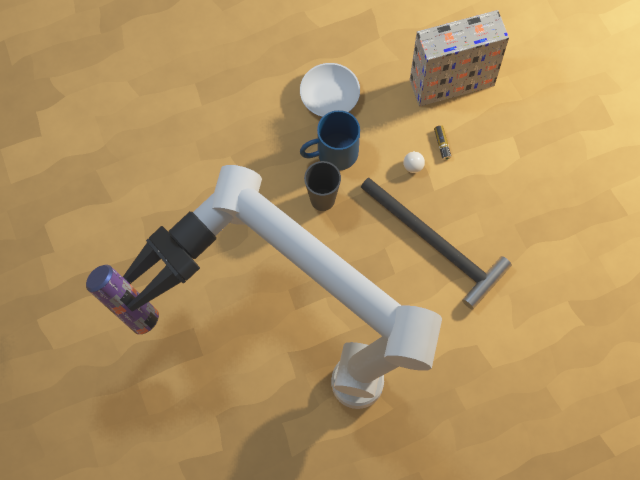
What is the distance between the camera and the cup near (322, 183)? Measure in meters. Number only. 2.22
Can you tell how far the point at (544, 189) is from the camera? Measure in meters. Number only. 2.24
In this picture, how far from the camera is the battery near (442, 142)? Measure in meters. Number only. 2.26
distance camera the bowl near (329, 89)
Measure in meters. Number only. 2.31
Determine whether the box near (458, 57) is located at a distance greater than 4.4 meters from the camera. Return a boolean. False
